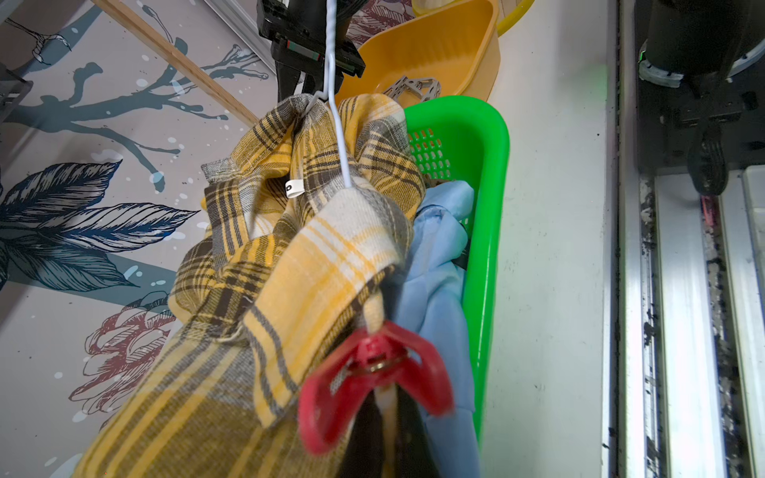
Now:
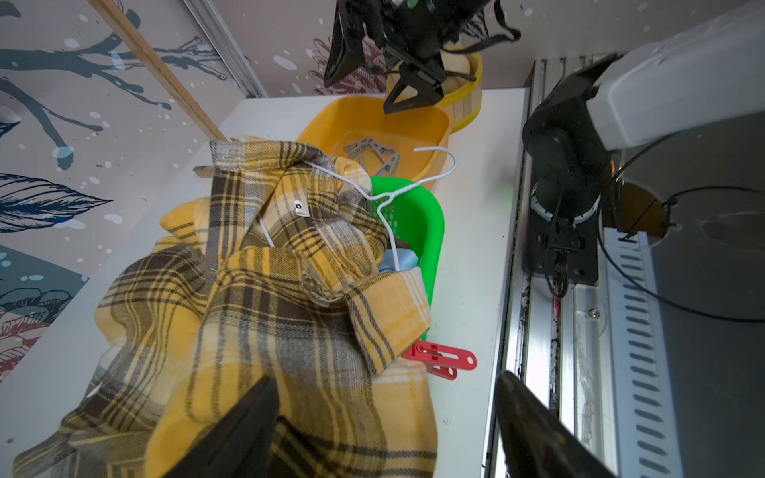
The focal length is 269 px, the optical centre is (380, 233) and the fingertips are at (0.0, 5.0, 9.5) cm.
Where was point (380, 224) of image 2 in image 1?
[409, 158]
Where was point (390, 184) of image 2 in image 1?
[426, 110]
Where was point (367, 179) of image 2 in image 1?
[397, 111]
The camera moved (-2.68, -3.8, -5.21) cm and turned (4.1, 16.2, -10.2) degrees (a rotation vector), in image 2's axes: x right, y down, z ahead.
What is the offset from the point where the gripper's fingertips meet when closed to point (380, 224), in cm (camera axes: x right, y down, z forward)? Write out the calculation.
Match in image 1: (409, 158)
Lens distortion: small
Without the rotation = (409, 158) rotated by (-4.1, -16.2, 10.2) degrees = (344, 178)
Parallax in y = 178 − 224 = -46 px
Pixels from centre = 178 − 233 = -55 px
Depth = (focal length × move down − pixels from centre × move ahead) ÷ parallax = (269 × (-3.8) − (-55) × (-5.21)) ÷ (-46) = (-1022.2 − 286.55) ÷ (-46) = -1308.75 ÷ (-46) = 28.5 cm
Right of the camera = (x − centre x) × depth ÷ focal length = (380 − 380) × 28.5 ÷ 269 = 0.0 cm
Down from the camera = (y − centre y) × depth ÷ focal length = (224 − 233) × 28.5 ÷ 269 = -1.0 cm
From the fingertips = (right, down, depth) − fingertips = (0.0, -1.0, 28.5) − (0.0, 5.0, 9.5) = (0.0, -6.0, 19.0) cm
Between the fingers? no
